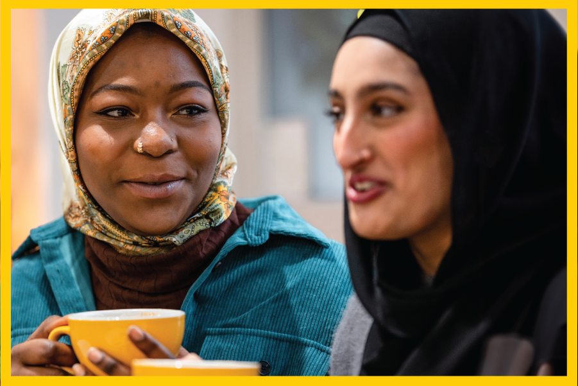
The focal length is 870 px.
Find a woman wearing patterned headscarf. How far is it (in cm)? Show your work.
Location: (165, 209)
Opposite edges: (70, 24), (263, 371)
Apparent span = √((263 - 70)² + (371 - 24)²) = 397 px
Real span ≈ 41.3 cm
Depth = focal length × real span / apparent span = 870 × 41.3 / 397 = 90.5 cm
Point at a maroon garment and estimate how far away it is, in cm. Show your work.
Location: (155, 269)
Opposite edges: (92, 291), (251, 211)
Apparent span = √((251 - 92)² + (291 - 211)²) = 178 px
Real span ≈ 19.2 cm
Depth = focal length × real span / apparent span = 870 × 19.2 / 178 = 93.8 cm
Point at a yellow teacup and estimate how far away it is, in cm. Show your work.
Location: (117, 333)
Opposite edges: (48, 338), (184, 326)
Apparent span = √((184 - 48)² + (338 - 326)²) = 137 px
Real span ≈ 10.9 cm
Depth = focal length × real span / apparent span = 870 × 10.9 / 137 = 69.2 cm
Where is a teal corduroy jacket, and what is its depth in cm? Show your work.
Location: (224, 302)
Opposite edges: (11, 279), (348, 297)
Apparent span = √((348 - 11)² + (297 - 279)²) = 337 px
Real span ≈ 35.5 cm
Depth = focal length × real span / apparent span = 870 × 35.5 / 337 = 91.6 cm
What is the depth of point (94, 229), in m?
0.985
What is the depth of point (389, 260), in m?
0.681
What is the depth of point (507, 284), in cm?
63.5
